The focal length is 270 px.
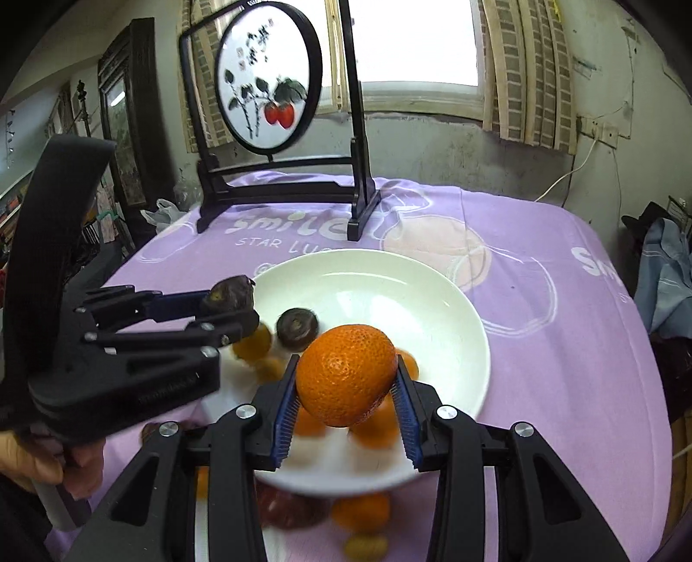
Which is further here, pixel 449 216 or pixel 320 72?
pixel 449 216

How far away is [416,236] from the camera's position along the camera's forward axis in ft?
1.204

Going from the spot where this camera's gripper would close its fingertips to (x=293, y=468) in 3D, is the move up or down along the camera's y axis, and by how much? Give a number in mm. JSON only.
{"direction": "down", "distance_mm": 85}

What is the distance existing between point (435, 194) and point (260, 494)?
0.509 m

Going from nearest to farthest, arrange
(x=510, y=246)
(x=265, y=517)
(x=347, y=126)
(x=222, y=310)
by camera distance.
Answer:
(x=265, y=517) → (x=222, y=310) → (x=510, y=246) → (x=347, y=126)

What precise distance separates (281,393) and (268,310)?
0.205 metres

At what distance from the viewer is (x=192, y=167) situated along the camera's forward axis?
123.1 cm

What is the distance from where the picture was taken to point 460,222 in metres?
0.370

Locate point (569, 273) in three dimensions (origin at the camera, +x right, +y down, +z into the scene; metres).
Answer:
(0.304, -0.028, 0.269)

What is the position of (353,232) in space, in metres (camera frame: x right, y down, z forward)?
(0.009, -0.092, 0.391)

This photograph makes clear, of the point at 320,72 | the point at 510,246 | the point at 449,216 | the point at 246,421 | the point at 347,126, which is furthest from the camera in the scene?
the point at 347,126

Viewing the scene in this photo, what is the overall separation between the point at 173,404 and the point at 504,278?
33.1 centimetres

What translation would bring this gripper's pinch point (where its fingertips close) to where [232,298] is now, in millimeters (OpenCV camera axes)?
(-90, -34, 63)

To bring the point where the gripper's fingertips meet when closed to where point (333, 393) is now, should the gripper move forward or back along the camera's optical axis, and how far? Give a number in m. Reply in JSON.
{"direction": "back", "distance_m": 0.041}

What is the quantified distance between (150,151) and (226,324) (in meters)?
1.602

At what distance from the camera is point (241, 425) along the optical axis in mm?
67

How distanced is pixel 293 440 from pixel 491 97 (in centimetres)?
94.3

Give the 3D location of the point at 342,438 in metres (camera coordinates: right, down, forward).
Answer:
(-0.004, 0.108, 0.180)

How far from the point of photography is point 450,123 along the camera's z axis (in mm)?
764

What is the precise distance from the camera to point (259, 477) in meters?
0.136

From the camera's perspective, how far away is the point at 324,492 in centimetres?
12.9

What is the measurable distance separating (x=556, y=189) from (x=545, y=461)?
42.68 inches

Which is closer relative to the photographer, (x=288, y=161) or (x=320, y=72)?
(x=320, y=72)

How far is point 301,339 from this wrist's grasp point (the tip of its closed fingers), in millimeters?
114

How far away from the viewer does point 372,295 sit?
0.287 metres

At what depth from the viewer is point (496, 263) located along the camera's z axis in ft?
0.984
